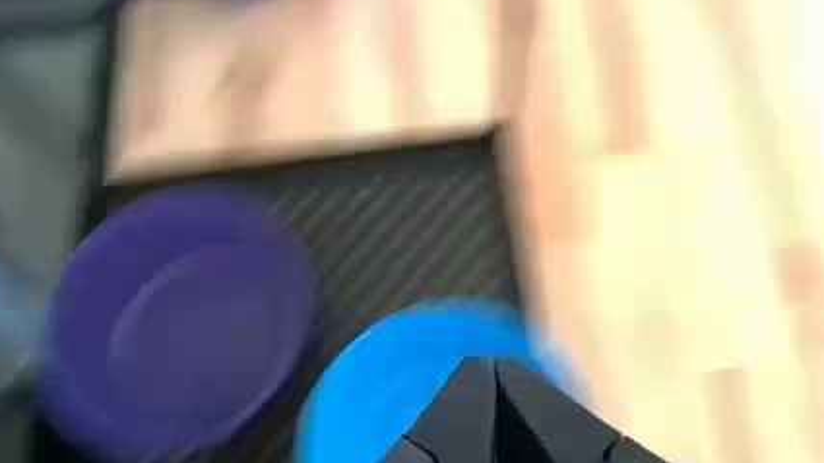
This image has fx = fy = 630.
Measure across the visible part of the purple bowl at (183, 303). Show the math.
True size ≈ 13.6 cm
Opposite edges: (62, 434), (272, 224)
Size in pixels = √((272 − 62)² + (434 − 224)²) = 297 px
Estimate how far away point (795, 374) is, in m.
0.32
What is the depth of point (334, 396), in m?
0.28
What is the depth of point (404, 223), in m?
0.35
